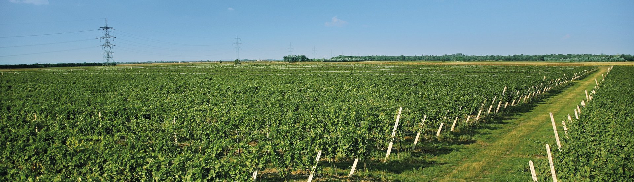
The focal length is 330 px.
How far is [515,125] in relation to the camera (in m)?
20.3

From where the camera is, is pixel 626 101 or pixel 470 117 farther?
pixel 470 117

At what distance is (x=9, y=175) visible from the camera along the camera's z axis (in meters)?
8.25

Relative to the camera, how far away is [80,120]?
16016mm

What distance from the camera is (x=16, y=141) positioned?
1295 centimetres

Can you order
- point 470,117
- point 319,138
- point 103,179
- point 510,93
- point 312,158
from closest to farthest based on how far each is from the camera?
point 103,179
point 312,158
point 319,138
point 470,117
point 510,93

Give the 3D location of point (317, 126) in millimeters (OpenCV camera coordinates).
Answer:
(34, 1475, 13633)

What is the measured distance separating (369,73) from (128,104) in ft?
160

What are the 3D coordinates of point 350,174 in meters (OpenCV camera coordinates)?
(1.13, 2.85, 11.26)

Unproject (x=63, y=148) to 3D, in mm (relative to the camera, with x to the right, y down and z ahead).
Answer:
(-7742, 1758, 10102)

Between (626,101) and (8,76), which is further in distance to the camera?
(8,76)

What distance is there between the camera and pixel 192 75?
192ft

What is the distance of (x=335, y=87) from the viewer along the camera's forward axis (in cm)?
3166

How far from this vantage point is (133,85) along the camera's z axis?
124 ft

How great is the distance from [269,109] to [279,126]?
3.19 meters

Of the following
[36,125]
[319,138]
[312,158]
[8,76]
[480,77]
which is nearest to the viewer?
[312,158]

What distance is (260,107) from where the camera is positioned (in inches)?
733

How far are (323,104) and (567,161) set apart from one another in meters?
12.8

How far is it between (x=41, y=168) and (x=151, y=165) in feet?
16.4

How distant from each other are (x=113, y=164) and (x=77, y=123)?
8768 millimetres

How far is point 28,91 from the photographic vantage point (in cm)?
3356

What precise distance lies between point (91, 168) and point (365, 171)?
27.8 ft
